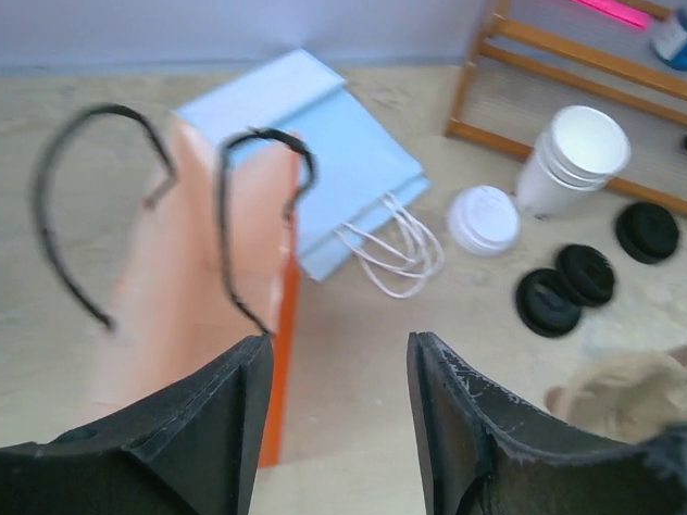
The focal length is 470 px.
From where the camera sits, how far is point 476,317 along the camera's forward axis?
552mm

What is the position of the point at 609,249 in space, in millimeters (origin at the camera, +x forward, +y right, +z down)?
(611, 360, -11)

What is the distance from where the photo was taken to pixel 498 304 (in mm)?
562

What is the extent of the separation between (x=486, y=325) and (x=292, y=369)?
0.765 feet

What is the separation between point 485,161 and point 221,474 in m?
0.619

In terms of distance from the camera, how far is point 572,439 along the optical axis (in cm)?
6.8

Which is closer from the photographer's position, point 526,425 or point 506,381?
point 526,425

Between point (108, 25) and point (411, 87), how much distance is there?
409 mm

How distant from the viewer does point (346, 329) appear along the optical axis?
0.530m

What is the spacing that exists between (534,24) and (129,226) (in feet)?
1.913

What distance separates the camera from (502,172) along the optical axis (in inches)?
25.26

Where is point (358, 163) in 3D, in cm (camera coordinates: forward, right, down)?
(60.2, 1.9, -12.0)

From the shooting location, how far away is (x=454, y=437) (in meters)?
0.094

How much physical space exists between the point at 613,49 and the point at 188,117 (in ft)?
1.848

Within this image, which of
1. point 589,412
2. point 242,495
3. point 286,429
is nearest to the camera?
point 242,495

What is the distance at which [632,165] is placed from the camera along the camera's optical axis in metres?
0.670

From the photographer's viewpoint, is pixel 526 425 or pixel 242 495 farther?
pixel 242 495

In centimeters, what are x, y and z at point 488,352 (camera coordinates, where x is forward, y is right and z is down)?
(53.7, 17.0, 11.1)

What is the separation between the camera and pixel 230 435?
0.102 m

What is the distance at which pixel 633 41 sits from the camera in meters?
0.576

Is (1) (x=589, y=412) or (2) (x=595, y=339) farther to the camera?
(2) (x=595, y=339)

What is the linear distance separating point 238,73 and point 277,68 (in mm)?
58

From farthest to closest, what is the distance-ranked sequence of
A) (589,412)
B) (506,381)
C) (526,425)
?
(506,381) > (589,412) > (526,425)
